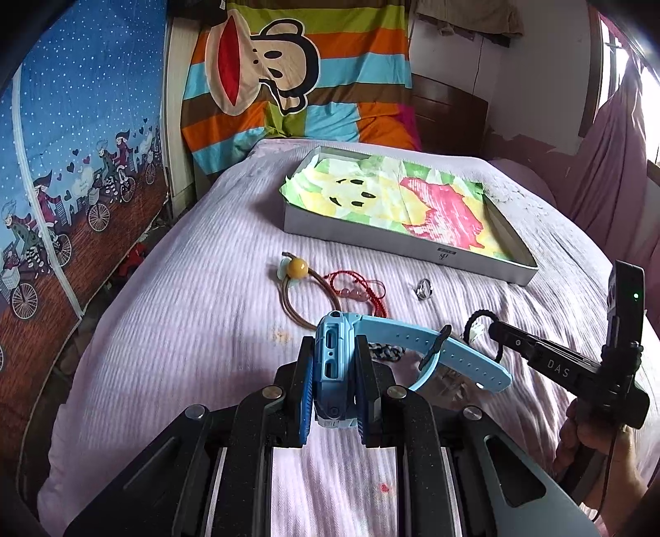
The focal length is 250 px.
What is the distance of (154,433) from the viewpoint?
97mm

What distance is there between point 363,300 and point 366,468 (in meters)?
0.139

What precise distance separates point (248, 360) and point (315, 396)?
0.244 ft

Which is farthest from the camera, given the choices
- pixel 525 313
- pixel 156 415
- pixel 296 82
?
pixel 296 82

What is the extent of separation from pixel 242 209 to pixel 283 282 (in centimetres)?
12.2

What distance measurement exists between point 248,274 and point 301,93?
1354 mm

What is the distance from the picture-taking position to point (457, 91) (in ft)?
4.014

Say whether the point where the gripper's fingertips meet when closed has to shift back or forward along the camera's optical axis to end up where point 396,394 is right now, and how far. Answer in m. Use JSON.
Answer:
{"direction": "back", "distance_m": 0.057}

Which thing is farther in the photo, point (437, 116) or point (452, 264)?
point (437, 116)

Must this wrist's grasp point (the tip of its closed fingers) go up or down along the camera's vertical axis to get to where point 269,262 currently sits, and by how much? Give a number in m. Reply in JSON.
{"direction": "up", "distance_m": 0.049}

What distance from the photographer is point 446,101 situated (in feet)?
4.186

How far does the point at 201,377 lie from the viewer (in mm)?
133

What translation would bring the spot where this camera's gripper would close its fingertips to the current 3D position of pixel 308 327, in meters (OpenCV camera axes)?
(-0.017, 0.002, 0.056)

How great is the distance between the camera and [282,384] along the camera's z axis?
0.278 feet

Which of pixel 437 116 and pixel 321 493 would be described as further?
pixel 437 116

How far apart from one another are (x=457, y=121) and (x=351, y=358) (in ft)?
6.210

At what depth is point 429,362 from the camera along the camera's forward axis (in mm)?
125

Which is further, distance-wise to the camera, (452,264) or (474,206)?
(474,206)

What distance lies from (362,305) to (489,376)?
0.122 m

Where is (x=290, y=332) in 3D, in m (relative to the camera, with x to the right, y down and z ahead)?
(-0.030, 0.039, 0.179)

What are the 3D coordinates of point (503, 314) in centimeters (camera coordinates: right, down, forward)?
(19.3, 4.0, 23.6)

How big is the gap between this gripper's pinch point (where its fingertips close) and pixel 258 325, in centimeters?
6.7

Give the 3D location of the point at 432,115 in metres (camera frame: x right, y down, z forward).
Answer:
(0.679, -1.088, 1.344)

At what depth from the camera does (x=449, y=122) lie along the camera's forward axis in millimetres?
1365

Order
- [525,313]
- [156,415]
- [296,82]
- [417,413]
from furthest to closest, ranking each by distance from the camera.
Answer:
[296,82]
[525,313]
[156,415]
[417,413]

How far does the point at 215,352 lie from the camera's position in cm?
14.9

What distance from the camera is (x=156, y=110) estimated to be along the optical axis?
26.09 inches
